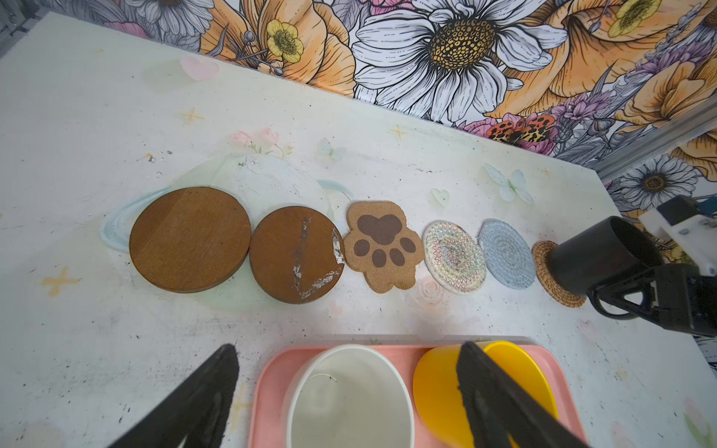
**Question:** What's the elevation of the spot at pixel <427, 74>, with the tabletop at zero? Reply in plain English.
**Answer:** Its height is 6.7 cm.

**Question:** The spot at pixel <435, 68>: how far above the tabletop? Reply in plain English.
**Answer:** Its height is 8.0 cm.

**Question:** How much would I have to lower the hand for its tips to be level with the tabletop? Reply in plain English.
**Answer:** I'd estimate 18.4 cm.

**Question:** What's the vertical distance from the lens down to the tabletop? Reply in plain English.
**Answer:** It's 28.6 cm up.

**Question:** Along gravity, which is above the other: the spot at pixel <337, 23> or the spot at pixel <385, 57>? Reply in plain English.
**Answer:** It's the spot at pixel <337, 23>.

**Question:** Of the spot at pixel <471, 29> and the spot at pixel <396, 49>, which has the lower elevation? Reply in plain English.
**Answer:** It's the spot at pixel <396, 49>.

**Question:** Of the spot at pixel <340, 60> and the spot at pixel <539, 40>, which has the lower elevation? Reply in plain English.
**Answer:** It's the spot at pixel <340, 60>.

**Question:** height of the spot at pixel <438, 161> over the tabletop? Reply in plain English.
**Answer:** Its height is 0.0 cm.

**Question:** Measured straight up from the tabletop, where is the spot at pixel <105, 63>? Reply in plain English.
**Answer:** It's 0.0 cm up.

